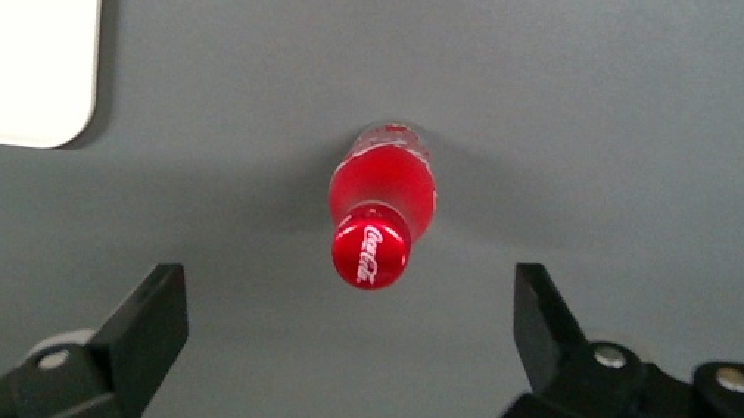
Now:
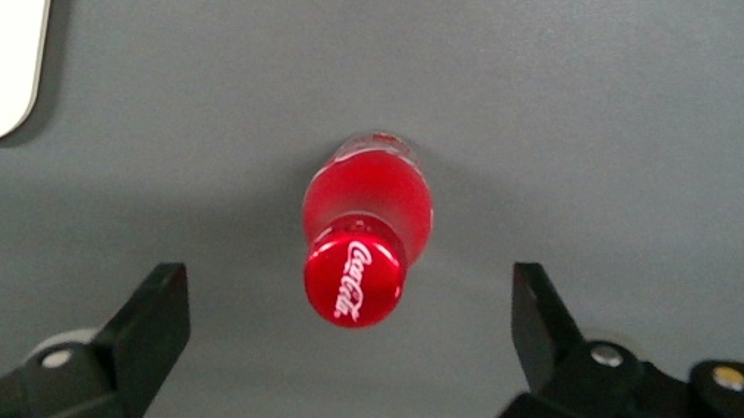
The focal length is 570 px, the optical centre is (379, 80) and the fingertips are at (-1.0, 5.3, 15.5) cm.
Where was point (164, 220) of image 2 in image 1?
[209, 205]
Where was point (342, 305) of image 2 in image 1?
[362, 273]
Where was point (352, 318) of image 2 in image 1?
[370, 283]
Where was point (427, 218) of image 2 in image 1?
[431, 200]
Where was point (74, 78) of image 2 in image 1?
[125, 87]
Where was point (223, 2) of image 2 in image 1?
[248, 13]
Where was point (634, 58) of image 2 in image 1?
[616, 44]
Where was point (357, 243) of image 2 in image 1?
[371, 226]
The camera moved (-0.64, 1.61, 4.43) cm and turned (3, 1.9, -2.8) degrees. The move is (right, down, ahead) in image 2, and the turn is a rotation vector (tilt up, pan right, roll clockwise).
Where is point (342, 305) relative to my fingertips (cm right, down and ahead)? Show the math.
Same point in image 1: (362, 273)
Lens distortion: small
With the camera's turn undone = (362, 273) rotated by (-3, -1.9, 2.8) degrees = (332, 306)
Parallax in x = 332 - 342 = -10 px
Pixels from centre = 332 - 379 = -47 px
Depth = (focal length * move right - pixels from centre * move ahead) / parallax = (570 * (-0.64) - (-47) * 4.43) / (-10) = (-364.8 - (-208.21)) / (-10) = -156.59 / (-10) = 15.7 cm
Right of the camera = (x - centre x) * depth / focal length = (342 - 379) * 15.7 / 570 = -1.0 cm
Down from the camera = (y - centre y) * depth / focal length = (305 - 80) * 15.7 / 570 = 6.2 cm
From the fingertips = (right, down, depth) - fingertips = (-1.0, 6.2, 15.7) - (-1.0, 5.3, 15.5) = (0.0, 0.9, 0.2) cm
Between the fingers? yes
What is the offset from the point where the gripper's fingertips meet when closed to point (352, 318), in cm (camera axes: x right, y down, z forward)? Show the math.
Same point in image 1: (370, 283)
Lens distortion: small
With the camera's turn undone = (370, 283) rotated by (-3, -1.9, 2.8) degrees = (340, 316)
Parallax in x = 340 - 352 = -12 px
Pixels from centre = 340 - 379 = -39 px
Depth = (focal length * move right - pixels from centre * move ahead) / parallax = (570 * (-0.64) - (-39) * 4.43) / (-12) = (-364.8 - (-172.77)) / (-12) = -192.03 / (-12) = 16.0 cm
Right of the camera = (x - centre x) * depth / focal length = (352 - 379) * 16.0 / 570 = -0.8 cm
Down from the camera = (y - centre y) * depth / focal length = (318 - 80) * 16.0 / 570 = 6.7 cm
From the fingertips = (right, down, depth) - fingertips = (-0.8, 6.7, 16.0) - (-1.0, 5.3, 15.5) = (0.2, 1.4, 0.5) cm
Between the fingers? maybe
